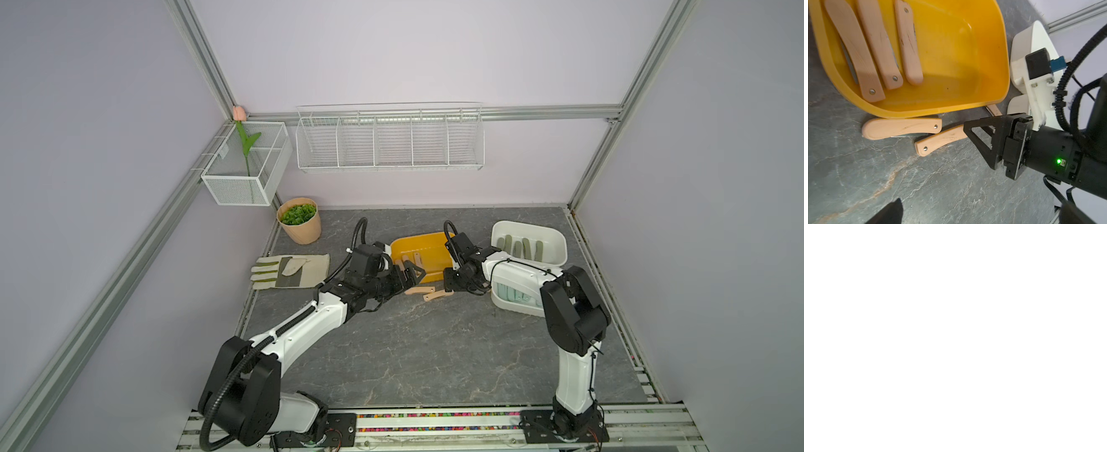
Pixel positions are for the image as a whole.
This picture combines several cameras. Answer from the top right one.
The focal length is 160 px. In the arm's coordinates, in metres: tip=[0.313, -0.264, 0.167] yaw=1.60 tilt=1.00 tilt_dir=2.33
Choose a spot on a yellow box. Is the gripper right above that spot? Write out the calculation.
Yellow box: pixel (968, 53)
Spot straight below the gripper: (882, 177)
Offset right in the picture ≈ 0.129 m
Offset up in the picture ≈ 0.191 m
Picture right, in the arm's axes = (cos(yaw), sin(yaw)) = (cos(1.60), sin(1.60)) = (-0.029, 1.000)
Picture up, in the arm's axes = (-sin(yaw), cos(yaw)) = (-1.000, -0.029)
Move = offset right × picture right + offset up × picture up = 0.129 × (-0.029, 1.000) + 0.191 × (-1.000, -0.029) = (-0.195, 0.123) m
Target = tip + move = (0.313, -0.264) + (-0.195, 0.123) = (0.118, -0.141) m
Length of the move = √((-0.195)² + 0.123²) = 0.231 m
Lined up (within 0.02 m)? 0.231 ≥ 0.02, so no
